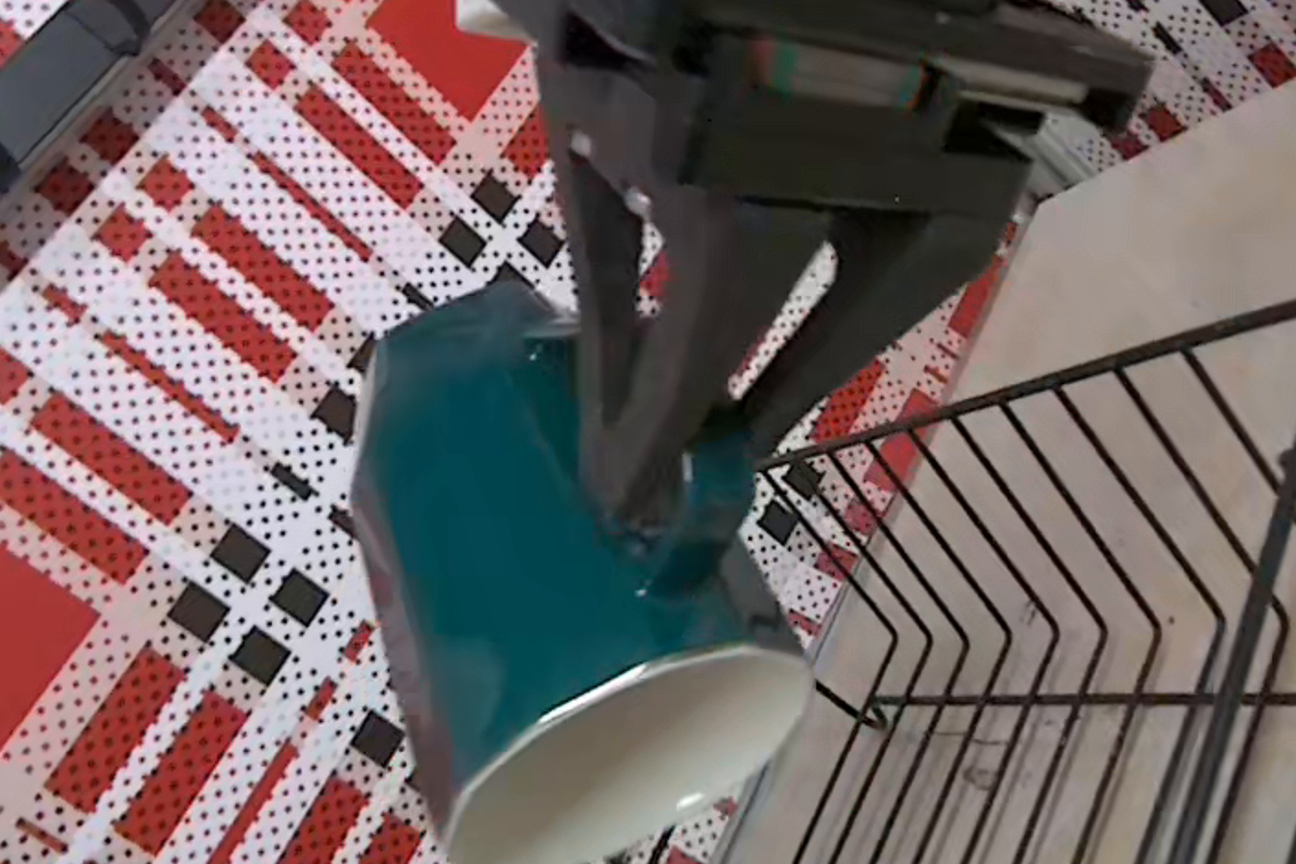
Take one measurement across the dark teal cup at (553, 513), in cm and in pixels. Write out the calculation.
Actual size: about 11.8 cm
Opposite edges: (490, 286), (644, 836)
Size in pixels = sqrt((644 - 490)^2 + (836 - 286)^2) = 571 px
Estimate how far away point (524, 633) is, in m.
0.233
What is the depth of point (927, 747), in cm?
53.9
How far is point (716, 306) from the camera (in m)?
0.190
